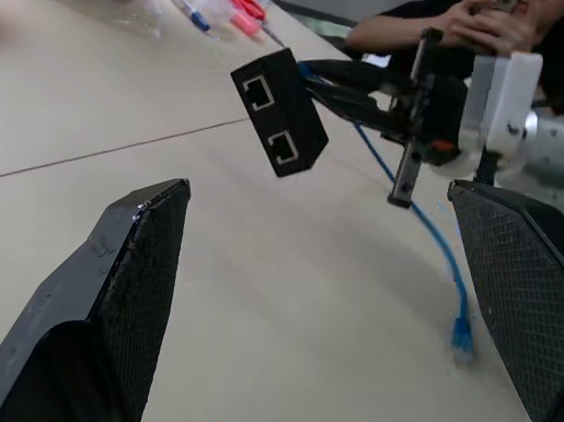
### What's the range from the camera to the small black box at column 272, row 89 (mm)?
238 millimeters.

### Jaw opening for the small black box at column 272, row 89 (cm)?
3.6 centimeters.

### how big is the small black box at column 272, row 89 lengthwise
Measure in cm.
6.8 centimeters.

